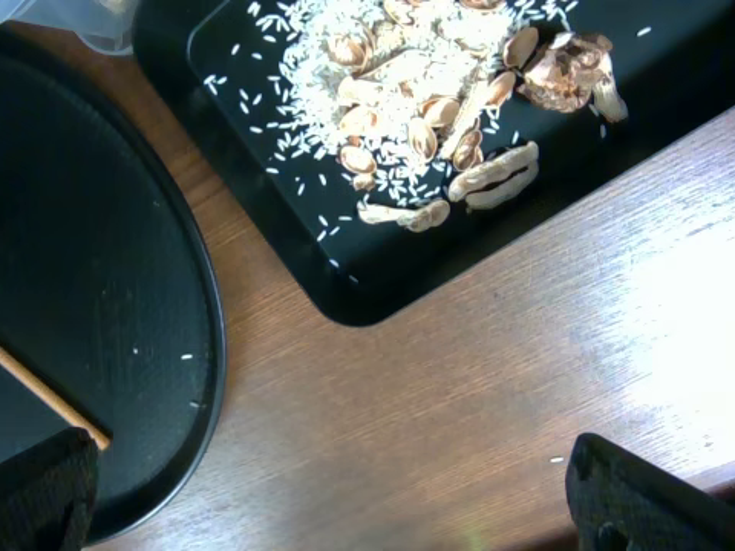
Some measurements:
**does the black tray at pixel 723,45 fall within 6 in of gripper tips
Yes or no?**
No

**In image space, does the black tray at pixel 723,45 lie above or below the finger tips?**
Above

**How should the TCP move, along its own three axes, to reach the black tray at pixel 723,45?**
Right 7.2 in, up 2.9 in and forward 7.2 in

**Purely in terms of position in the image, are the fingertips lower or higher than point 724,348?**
Lower

